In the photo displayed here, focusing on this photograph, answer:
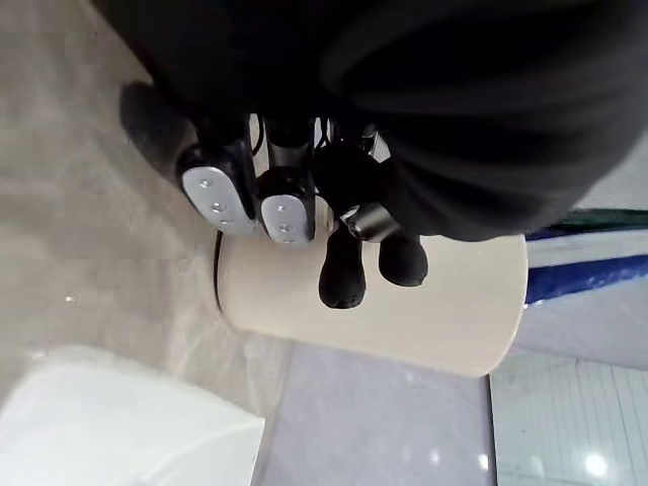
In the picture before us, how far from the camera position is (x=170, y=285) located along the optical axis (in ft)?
0.42

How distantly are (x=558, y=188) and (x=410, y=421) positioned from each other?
0.43 meters

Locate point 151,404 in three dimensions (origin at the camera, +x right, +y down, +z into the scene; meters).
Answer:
(-0.076, 0.063, 0.129)

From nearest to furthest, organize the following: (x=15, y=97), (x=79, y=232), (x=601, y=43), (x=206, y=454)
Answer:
(x=601, y=43) → (x=15, y=97) → (x=79, y=232) → (x=206, y=454)

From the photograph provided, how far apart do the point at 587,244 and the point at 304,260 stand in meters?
0.13

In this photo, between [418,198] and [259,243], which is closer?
[418,198]

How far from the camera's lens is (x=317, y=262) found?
5.45 inches

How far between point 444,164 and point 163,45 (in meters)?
0.06

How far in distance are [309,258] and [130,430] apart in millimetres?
99

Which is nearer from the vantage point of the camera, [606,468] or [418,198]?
[418,198]

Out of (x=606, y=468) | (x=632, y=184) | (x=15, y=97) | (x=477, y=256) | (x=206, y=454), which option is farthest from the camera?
(x=632, y=184)

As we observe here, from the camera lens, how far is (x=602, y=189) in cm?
61.9

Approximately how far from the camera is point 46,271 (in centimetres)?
7.7

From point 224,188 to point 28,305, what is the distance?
5.5cm

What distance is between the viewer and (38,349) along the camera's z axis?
0.261 ft

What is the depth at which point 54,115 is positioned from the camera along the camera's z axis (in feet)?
0.24

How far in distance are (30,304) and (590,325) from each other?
0.66m

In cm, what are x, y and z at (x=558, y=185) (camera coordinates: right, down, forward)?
(4.5, -1.4, 6.2)

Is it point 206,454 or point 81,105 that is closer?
point 81,105

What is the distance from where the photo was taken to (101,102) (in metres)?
0.08

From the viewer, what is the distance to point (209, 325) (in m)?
0.16

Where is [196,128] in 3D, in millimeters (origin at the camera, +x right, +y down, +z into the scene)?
(-35, -33, 80)

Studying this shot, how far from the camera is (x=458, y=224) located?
0.08 m
